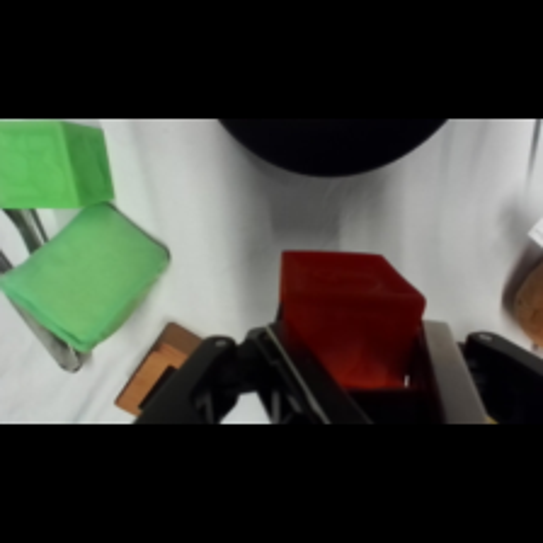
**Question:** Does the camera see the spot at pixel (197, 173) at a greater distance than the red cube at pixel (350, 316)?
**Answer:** Yes

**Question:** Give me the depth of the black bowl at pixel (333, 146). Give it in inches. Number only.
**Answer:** 8.6

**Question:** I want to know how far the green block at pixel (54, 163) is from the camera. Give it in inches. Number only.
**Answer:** 7.7

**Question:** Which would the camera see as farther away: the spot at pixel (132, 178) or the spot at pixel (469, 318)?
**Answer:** spot at pixel (469, 318)

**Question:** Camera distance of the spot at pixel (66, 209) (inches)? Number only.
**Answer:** 10.1

